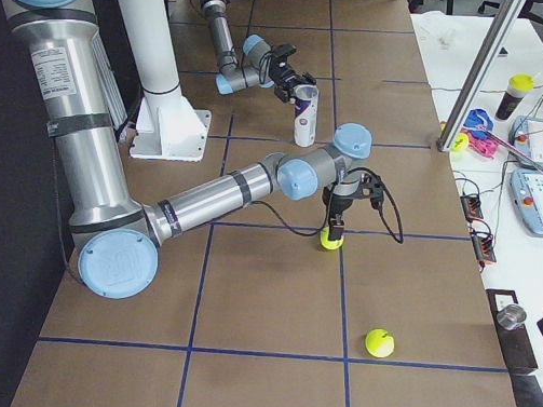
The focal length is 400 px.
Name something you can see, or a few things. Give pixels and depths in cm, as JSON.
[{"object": "silver metal knob", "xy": [510, 317], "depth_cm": 107.9}, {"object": "pink and blue toy pile", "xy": [482, 137], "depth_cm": 160.6}, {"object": "aluminium frame post", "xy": [511, 14], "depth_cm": 103.7}, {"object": "yellow ball among toys", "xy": [460, 143], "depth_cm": 154.6}, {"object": "dark bottle yellow lid", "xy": [518, 83], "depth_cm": 156.0}, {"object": "orange black connector board", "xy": [482, 238], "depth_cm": 129.4}]
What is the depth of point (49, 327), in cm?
105.3
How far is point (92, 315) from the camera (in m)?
1.074
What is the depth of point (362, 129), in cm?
78.7
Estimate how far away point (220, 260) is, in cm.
117.3
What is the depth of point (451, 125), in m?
1.355
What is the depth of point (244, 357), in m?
1.009
